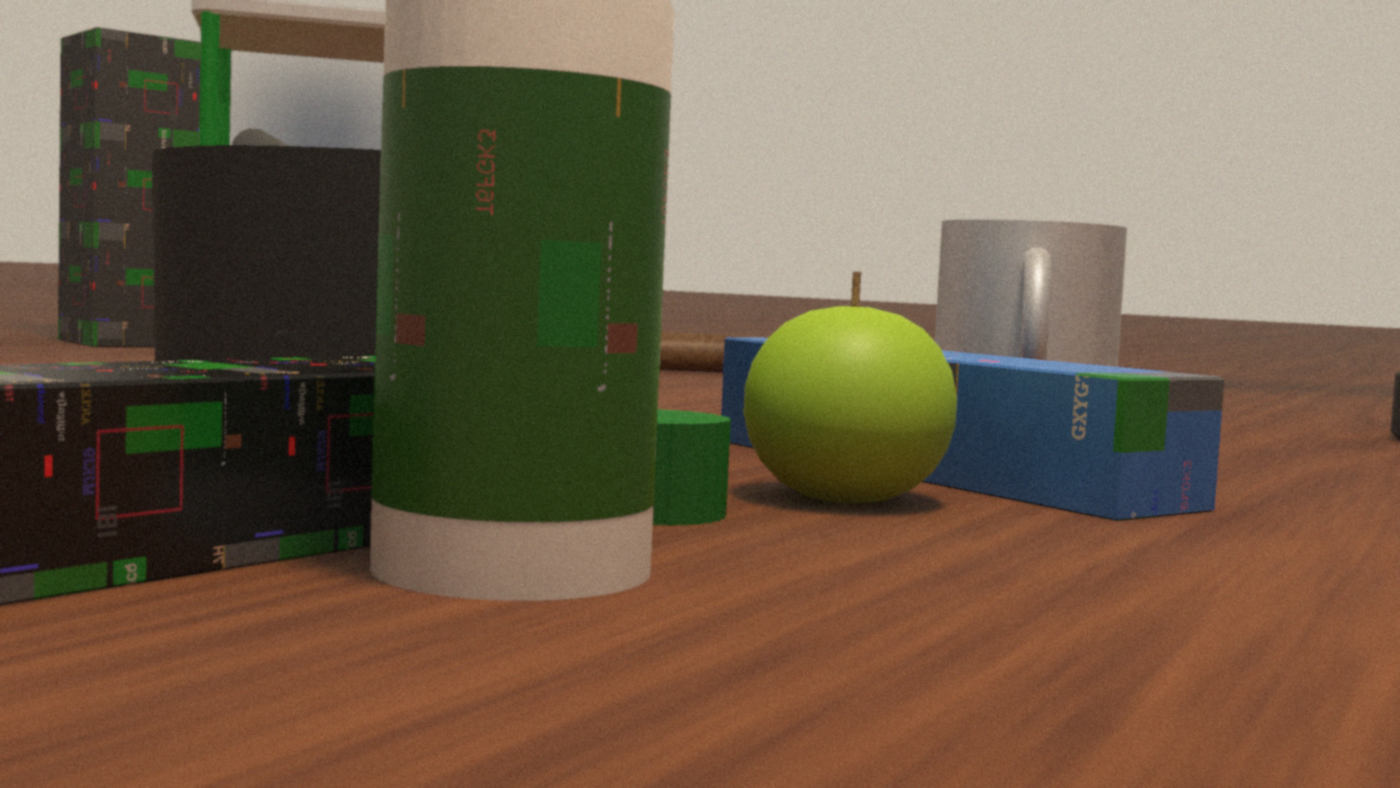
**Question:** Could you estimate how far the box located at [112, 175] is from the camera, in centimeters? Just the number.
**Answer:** 91.7

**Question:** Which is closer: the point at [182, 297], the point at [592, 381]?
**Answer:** point at [592, 381]

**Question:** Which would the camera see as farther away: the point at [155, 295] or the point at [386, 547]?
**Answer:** point at [155, 295]

